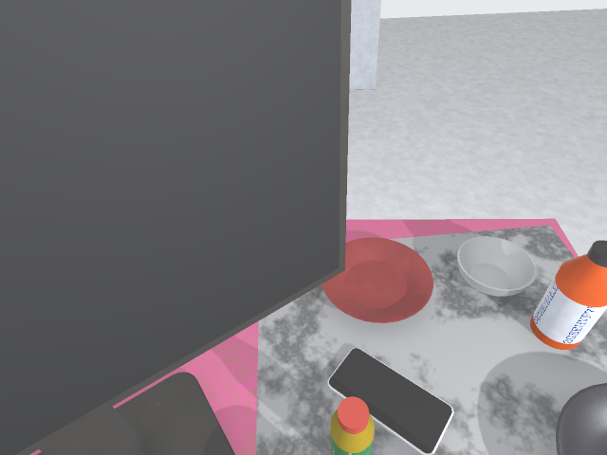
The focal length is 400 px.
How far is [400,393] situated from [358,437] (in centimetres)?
12.4

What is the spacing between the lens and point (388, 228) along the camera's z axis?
0.710 m

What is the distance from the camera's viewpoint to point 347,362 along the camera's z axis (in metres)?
0.517

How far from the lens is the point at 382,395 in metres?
0.482

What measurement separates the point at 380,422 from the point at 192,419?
8.78 inches

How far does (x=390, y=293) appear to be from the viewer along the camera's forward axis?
600mm

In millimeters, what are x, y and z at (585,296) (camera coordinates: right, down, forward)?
(322, 79, 453)

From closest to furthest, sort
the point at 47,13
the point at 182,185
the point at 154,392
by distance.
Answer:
the point at 47,13 → the point at 182,185 → the point at 154,392

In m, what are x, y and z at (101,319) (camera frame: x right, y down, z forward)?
(-0.148, 0.068, 0.291)

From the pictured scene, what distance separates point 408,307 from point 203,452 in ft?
1.053

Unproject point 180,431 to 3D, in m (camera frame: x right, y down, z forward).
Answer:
(-0.144, 0.239, 0.463)

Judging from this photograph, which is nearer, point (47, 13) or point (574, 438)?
point (47, 13)

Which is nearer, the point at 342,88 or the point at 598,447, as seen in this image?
the point at 342,88

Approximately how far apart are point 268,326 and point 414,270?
0.241 metres

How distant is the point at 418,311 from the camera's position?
55.4 cm

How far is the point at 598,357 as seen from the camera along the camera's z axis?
0.511 metres

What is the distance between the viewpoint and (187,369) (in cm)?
53.2

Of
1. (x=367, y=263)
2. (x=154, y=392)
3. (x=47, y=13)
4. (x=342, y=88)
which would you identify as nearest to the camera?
(x=47, y=13)

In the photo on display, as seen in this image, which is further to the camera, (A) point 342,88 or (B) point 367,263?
(B) point 367,263

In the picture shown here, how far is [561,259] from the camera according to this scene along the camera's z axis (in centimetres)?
63.6

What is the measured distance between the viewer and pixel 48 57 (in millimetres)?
188

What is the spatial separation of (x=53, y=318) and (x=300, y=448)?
31.3 cm

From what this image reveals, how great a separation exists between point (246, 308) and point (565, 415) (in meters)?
0.362
